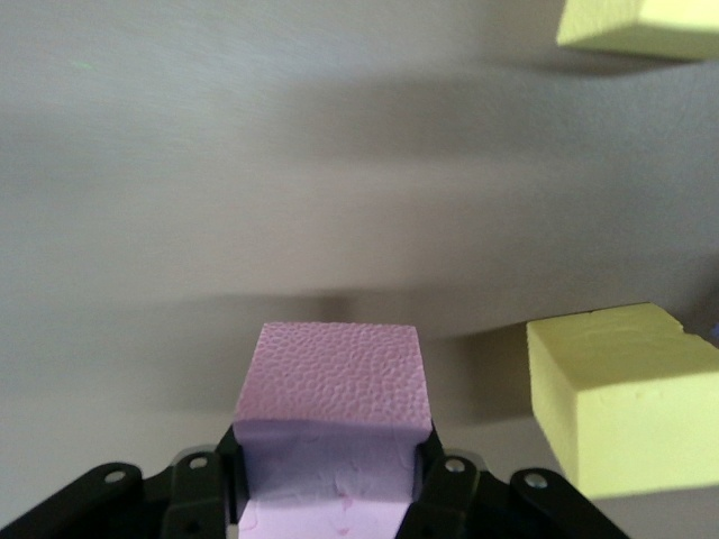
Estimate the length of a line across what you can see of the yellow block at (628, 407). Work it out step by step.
Physical size ~ 8.1 cm
Edges: (617, 308), (638, 492)
Size in the image = sqrt((638 - 617)**2 + (492 - 308)**2) = 185 px
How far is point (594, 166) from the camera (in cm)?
19.0
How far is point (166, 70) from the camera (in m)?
0.174
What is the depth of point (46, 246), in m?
0.202
